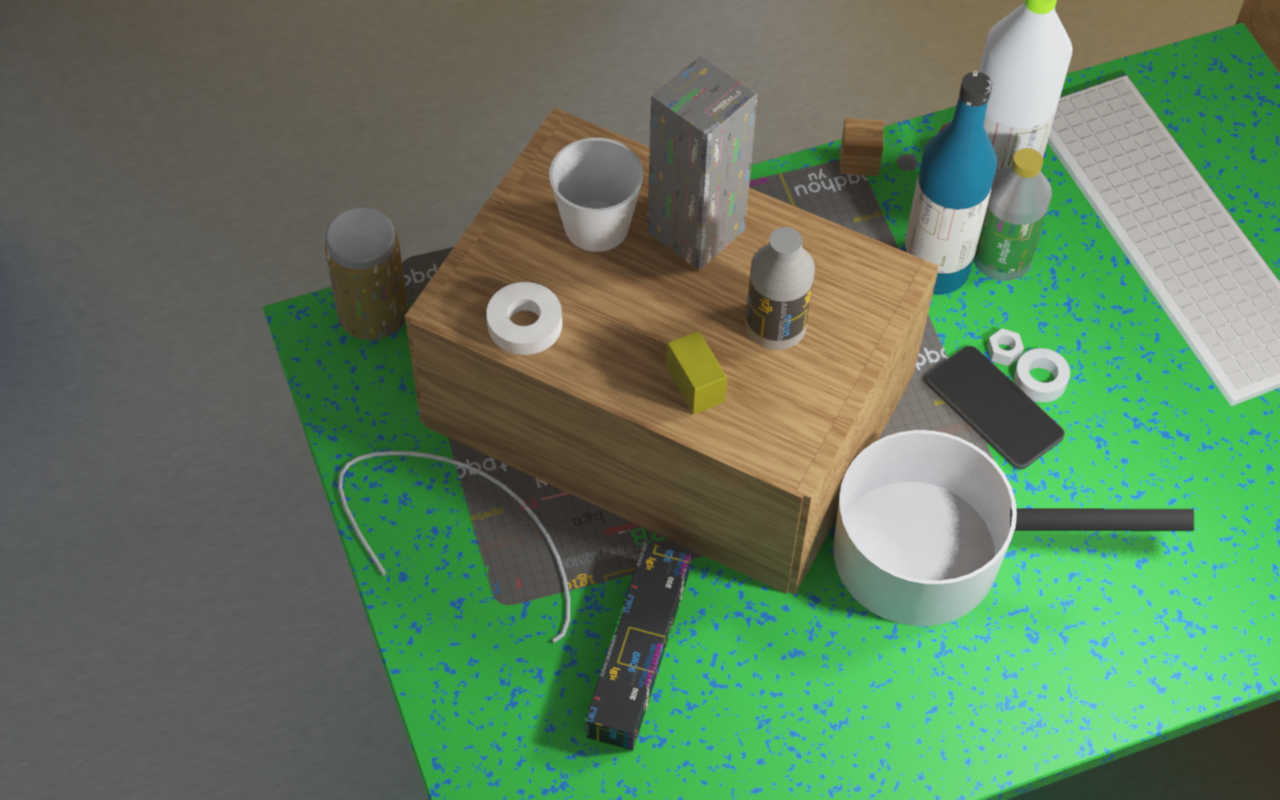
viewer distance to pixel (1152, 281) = 2.22 m
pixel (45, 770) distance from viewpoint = 2.65 m
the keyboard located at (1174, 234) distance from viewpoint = 2.25 m
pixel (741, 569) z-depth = 2.03 m
